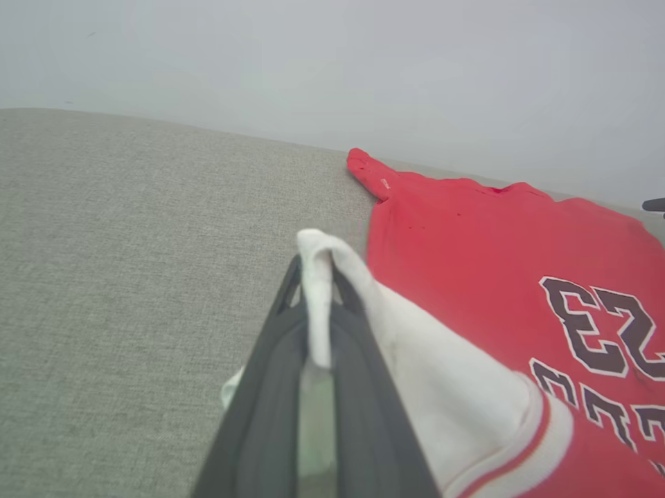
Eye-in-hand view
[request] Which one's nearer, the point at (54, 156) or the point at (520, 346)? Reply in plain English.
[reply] I'd say the point at (520, 346).
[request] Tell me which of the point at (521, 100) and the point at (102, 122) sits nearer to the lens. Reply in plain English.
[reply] The point at (102, 122) is in front.
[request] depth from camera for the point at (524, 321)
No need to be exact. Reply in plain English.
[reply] The point at (524, 321) sits about 9 inches away.
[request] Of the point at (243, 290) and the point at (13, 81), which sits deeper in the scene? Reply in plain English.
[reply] The point at (13, 81), I'd say.
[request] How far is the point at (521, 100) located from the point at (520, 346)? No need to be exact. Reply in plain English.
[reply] Best guess: 19 inches.
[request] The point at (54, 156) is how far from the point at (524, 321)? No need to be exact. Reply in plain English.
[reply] Approximately 15 inches.
